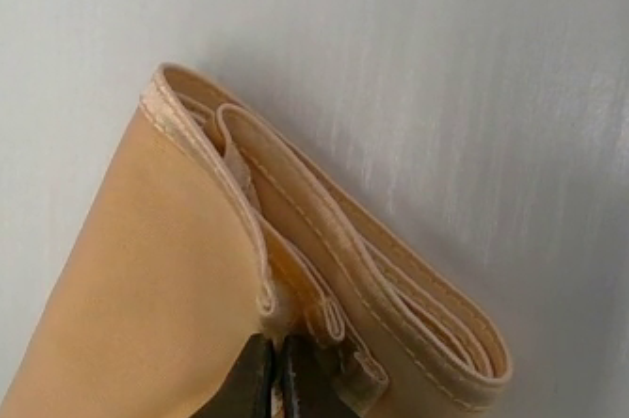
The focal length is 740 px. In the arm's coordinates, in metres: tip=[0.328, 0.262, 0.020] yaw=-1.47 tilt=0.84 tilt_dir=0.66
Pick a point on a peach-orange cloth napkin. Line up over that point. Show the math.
Peach-orange cloth napkin: pixel (157, 287)
Where the gripper would land: (292, 347)
Error right in the image ≈ -0.028 m
Error up in the image ≈ 0.011 m
Image right, in the arm's axes = (cos(yaw), sin(yaw)) = (cos(-1.47), sin(-1.47)) = (0.101, -0.995)
Image up, in the arm's axes = (-sin(yaw), cos(yaw)) = (0.995, 0.101)
Move = error right × image right + error up × image up = -0.028 × (0.101, -0.995) + 0.011 × (0.995, 0.101) = (0.008, 0.029) m
Target = tip + move = (0.328, 0.262) + (0.008, 0.029) = (0.336, 0.291) m
Length of the move = √(0.008² + 0.029²) = 0.030 m
Lined up to begin with (within 0.02 m)? 0.030 ≥ 0.02, so no
